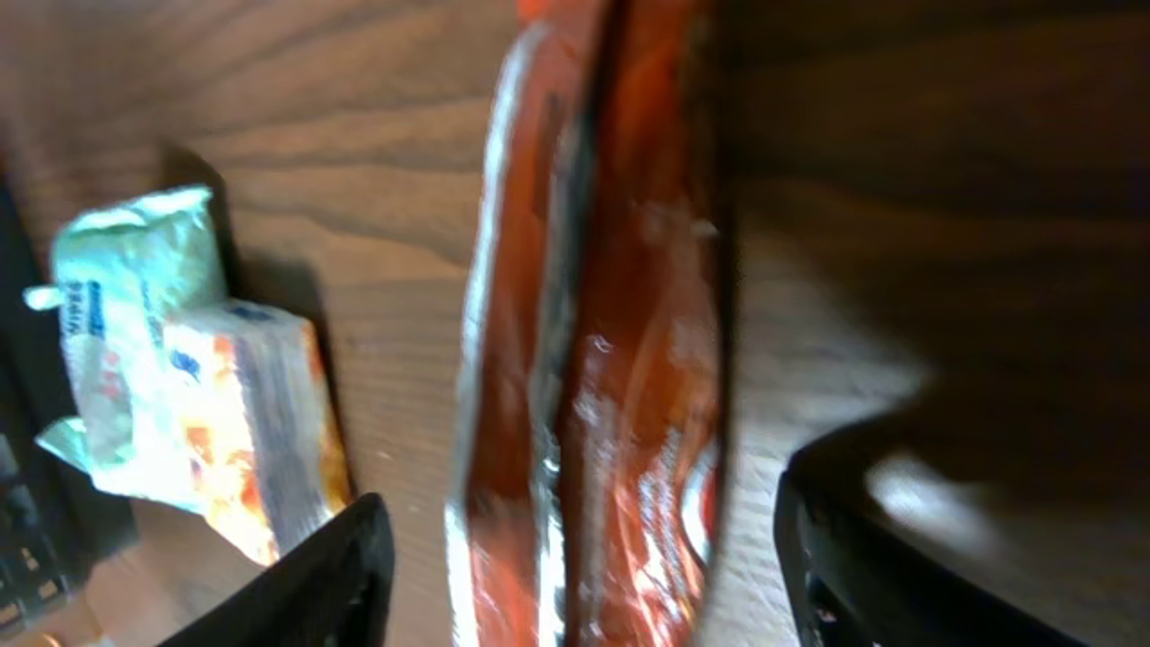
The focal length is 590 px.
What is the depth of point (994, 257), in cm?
6.9
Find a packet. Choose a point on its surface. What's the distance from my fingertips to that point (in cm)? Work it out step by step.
Where the fingertips would meet: pixel (568, 535), depth ≈ 9.5 cm
Packet: pixel (248, 401), depth ≈ 15.7 cm
Forward = object depth - fingertip depth = 15.7 - 9.5 = 6.2 cm
Right of the fingertips ≈ -8.7 cm
Down from the fingertips ≈ -1.3 cm
Distance = √(forward² + right² + down²) = √(6.2² + (-8.7)² + (-1.3)²) = 10.8 cm
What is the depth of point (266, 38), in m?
0.15
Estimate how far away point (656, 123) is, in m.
0.07
